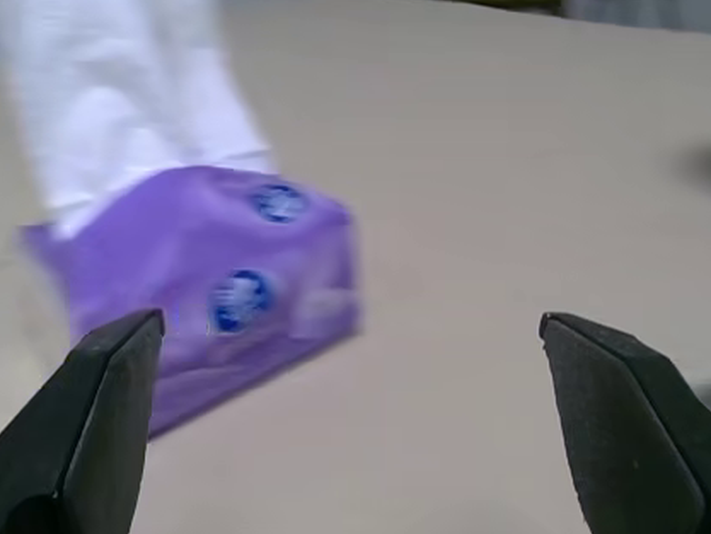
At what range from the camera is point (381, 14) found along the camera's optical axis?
3.008 ft

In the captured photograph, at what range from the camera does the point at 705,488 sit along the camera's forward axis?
0.255ft

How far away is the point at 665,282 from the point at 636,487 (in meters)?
0.258

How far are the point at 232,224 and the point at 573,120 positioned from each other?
35.1 centimetres

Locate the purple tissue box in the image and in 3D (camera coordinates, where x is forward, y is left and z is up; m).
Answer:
(195, 296), at (0.237, 0.058, -0.010)

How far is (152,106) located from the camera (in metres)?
0.259

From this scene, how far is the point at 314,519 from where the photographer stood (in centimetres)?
21.6

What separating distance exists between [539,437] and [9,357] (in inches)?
9.10

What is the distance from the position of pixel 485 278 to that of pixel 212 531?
181 millimetres

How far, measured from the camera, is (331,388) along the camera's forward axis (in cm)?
27.1

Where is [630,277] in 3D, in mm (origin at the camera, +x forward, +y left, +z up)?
(330, -130, -5)

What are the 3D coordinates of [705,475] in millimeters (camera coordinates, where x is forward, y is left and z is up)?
(79, -39, -23)

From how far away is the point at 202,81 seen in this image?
0.285 m

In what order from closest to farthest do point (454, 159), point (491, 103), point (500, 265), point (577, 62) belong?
point (500, 265) → point (454, 159) → point (491, 103) → point (577, 62)

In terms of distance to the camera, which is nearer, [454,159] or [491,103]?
[454,159]

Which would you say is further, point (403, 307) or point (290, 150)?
point (290, 150)

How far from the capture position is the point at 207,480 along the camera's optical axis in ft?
0.758

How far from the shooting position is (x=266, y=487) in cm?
22.8
